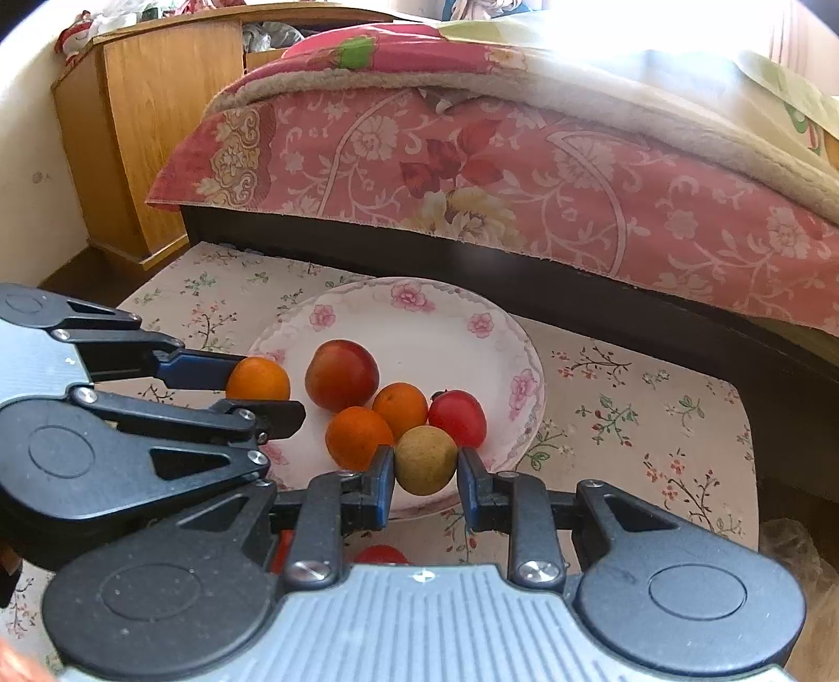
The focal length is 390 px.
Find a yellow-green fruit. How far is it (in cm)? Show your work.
Pixel: (426, 459)
Edge pixels: (426, 425), (426, 496)
Apparent size = 496 - 425 = 71 px
Real size ≈ 2.6 cm
Distance from the camera = focal length · real size / apparent size = 390 · 2.6 / 71 = 14.3 cm
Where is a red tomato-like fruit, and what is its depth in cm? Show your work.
Pixel: (458, 417)
Edge pixels: (433, 397), (486, 436)
Apparent size = √((486 - 433)² + (436 - 397)²) = 66 px
Real size ≈ 3.5 cm
Distance from the camera = focal length · real size / apparent size = 390 · 3.5 / 66 = 20.7 cm
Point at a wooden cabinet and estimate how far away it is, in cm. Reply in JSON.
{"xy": [142, 131], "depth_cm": 51.3}
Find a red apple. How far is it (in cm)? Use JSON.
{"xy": [342, 374], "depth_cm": 21.3}
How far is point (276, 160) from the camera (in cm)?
32.0
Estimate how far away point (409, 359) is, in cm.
26.2
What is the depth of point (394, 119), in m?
0.26
